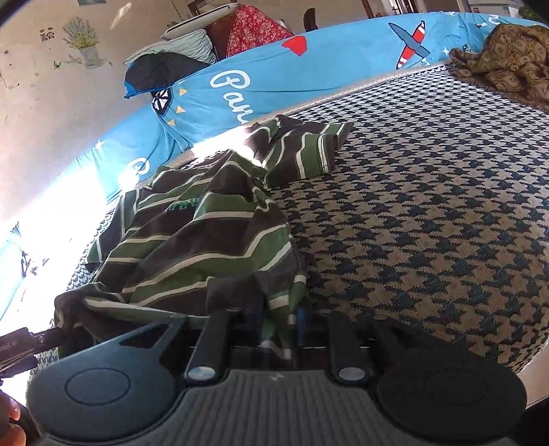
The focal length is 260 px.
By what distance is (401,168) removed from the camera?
24.1cm

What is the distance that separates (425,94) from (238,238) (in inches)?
16.29

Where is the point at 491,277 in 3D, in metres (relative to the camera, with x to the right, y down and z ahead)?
(0.144, 0.026, 0.125)

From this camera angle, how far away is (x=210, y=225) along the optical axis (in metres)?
0.239

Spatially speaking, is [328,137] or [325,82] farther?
[325,82]

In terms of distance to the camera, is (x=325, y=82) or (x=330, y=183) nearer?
(x=330, y=183)

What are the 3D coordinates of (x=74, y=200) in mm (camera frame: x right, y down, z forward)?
(-567, -105, 548)

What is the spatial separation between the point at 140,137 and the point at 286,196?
446mm

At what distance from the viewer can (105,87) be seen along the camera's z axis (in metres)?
1.101

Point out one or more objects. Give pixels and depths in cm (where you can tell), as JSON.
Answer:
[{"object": "brown patterned garment", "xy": [508, 58]}, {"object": "blue printed bumper", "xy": [275, 79], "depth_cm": 48.6}]

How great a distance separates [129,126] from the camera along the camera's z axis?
19.77 inches

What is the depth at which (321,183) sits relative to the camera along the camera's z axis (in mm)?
280

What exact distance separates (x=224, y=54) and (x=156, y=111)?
3.178 feet

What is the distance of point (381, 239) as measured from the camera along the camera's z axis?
0.185 meters

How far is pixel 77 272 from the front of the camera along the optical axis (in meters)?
0.394

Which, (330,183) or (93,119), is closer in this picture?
(330,183)

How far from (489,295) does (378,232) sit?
10.0 centimetres

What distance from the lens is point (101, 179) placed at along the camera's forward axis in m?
0.538
